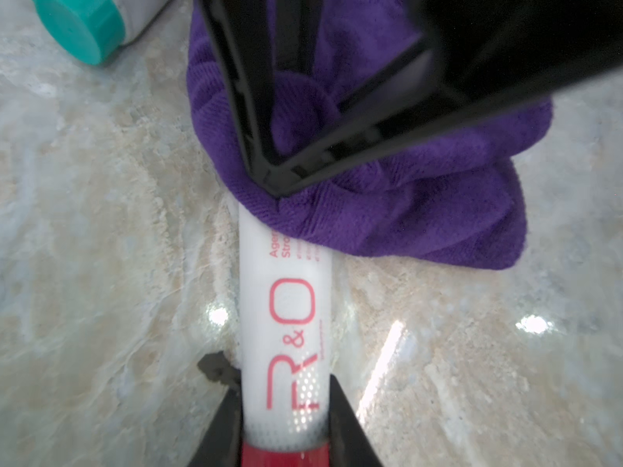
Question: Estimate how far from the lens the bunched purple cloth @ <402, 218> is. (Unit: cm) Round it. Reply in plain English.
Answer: The estimated depth of the bunched purple cloth @ <402, 218> from the camera is 11 cm.

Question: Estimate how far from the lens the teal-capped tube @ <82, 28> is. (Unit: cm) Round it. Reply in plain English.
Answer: The estimated depth of the teal-capped tube @ <82, 28> from the camera is 10 cm.

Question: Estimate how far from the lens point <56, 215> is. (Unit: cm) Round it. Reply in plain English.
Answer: The estimated depth of point <56, 215> from the camera is 10 cm.

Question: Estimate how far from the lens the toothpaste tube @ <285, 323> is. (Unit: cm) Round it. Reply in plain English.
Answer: The estimated depth of the toothpaste tube @ <285, 323> from the camera is 8 cm.

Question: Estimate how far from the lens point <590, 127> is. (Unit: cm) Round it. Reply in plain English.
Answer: The estimated depth of point <590, 127> from the camera is 17 cm.

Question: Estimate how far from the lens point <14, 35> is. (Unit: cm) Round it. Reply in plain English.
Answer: The estimated depth of point <14, 35> from the camera is 12 cm.

